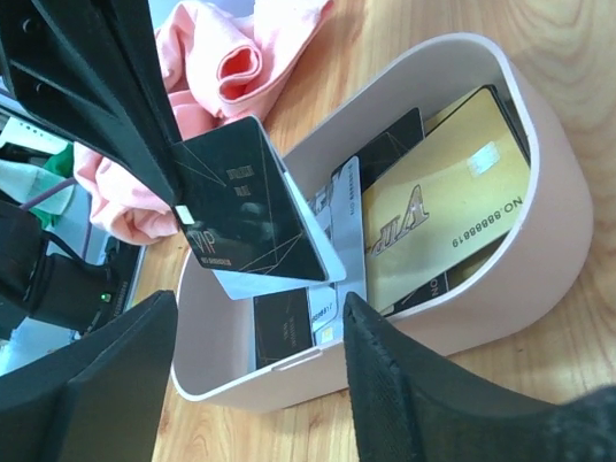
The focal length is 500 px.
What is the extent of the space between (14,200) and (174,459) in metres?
0.65

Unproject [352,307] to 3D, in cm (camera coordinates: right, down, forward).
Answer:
(1.1, 2.0, 13.0)

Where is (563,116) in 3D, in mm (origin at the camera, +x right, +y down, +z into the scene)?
(89, -40, 178)

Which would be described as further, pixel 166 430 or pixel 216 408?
pixel 166 430

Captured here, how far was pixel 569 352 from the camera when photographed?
0.484 feet

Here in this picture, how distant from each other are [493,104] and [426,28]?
111 millimetres

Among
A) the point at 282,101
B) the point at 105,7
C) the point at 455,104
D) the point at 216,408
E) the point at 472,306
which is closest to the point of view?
the point at 472,306

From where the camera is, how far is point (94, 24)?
0.16 metres

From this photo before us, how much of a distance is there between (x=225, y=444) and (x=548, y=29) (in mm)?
239

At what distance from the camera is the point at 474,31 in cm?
23.0

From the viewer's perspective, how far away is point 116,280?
0.45 meters

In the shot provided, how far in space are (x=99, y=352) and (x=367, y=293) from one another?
0.11m

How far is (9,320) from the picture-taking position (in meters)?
0.40

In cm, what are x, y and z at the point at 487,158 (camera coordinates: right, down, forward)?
(5.6, -2.3, 15.9)

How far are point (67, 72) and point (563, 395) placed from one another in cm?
19.6

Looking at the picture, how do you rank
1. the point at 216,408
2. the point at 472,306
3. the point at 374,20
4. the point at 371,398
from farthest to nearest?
the point at 374,20, the point at 216,408, the point at 472,306, the point at 371,398

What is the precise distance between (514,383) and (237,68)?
262 mm

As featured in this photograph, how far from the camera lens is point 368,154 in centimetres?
21.4

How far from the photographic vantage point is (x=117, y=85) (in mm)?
167

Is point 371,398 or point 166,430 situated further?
point 166,430

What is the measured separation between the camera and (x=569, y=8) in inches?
7.63

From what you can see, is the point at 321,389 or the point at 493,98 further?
the point at 321,389

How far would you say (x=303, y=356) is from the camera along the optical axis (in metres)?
0.17
